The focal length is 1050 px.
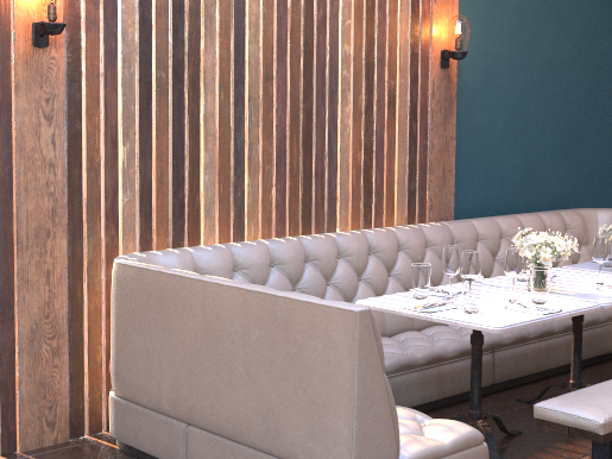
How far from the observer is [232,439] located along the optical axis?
409 cm

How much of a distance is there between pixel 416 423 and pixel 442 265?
2.94 ft

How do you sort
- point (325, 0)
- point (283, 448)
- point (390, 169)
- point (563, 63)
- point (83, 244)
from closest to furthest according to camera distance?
1. point (283, 448)
2. point (83, 244)
3. point (325, 0)
4. point (390, 169)
5. point (563, 63)

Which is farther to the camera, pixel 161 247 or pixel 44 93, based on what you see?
pixel 161 247

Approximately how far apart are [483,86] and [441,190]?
0.80 m

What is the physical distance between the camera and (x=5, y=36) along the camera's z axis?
4.46 metres

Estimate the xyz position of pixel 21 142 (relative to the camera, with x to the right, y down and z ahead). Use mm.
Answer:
(-1236, -380, 4550)

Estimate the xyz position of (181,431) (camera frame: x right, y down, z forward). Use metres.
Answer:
(-0.51, 0.82, 4.33)

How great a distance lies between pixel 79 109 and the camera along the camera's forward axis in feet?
15.5

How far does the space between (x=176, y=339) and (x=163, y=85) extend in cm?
136

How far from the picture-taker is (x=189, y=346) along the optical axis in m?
4.25

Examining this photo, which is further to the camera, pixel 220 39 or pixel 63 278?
pixel 220 39

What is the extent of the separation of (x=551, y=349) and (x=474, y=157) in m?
1.39

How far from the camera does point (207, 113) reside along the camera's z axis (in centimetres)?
523

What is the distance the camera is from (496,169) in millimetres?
6958

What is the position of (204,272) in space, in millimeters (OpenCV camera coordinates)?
(-485, 207, 5043)

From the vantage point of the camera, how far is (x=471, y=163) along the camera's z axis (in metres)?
6.77

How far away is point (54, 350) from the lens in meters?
4.76

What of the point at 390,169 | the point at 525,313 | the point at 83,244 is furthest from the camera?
the point at 390,169

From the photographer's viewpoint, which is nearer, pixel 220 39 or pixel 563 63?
pixel 220 39

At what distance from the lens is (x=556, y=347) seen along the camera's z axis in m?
6.11

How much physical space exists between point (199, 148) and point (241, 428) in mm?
1686

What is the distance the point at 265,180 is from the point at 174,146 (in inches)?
24.4
